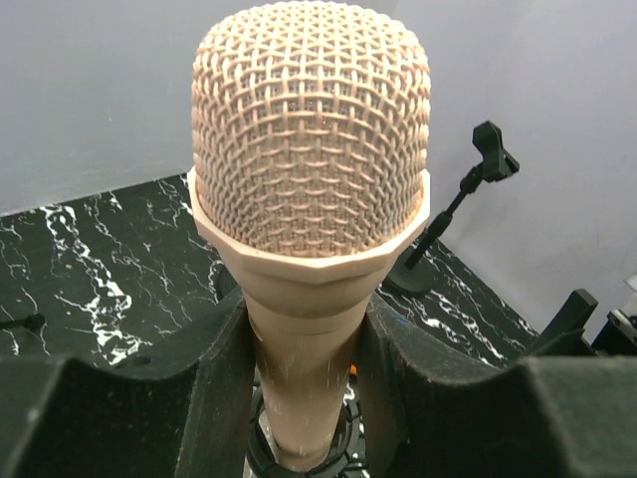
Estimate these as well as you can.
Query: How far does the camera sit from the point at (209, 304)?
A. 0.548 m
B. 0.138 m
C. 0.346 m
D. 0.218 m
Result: A
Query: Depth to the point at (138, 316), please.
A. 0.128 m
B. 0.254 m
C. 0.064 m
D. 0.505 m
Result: D
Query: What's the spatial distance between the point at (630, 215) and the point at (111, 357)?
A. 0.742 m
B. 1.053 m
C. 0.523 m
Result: A
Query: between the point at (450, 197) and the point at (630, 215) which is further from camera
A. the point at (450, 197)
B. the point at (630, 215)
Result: A
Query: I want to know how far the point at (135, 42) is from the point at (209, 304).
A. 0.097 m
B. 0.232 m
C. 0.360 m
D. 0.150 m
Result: C
